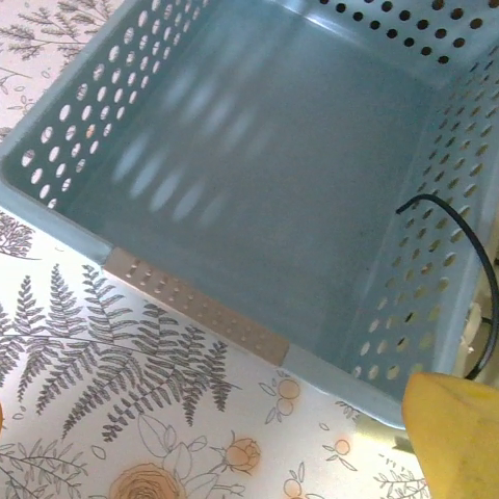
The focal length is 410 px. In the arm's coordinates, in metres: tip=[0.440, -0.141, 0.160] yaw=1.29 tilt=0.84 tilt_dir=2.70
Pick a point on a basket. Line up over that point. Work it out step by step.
Basket: at (227, 151)
Spot straight below the gripper: (154, 403)
Error right in the picture ≈ 0.045 m
Error up in the picture ≈ 0.162 m
Picture right, in the arm's axes = (cos(yaw), sin(yaw)) = (cos(1.29), sin(1.29)) = (0.277, 0.961)
Picture up, in the arm's axes = (-sin(yaw), cos(yaw)) = (-0.961, 0.277)
Move = error right × picture right + error up × picture up = 0.045 × (0.277, 0.961) + 0.162 × (-0.961, 0.277) = (-0.143, 0.088) m
Target = tip + move = (0.440, -0.141) + (-0.143, 0.088) = (0.297, -0.053) m
Length of the move = √((-0.143)² + 0.088²) = 0.168 m
Lined up already (within 0.02 m)? 0.168 ≥ 0.02, so no
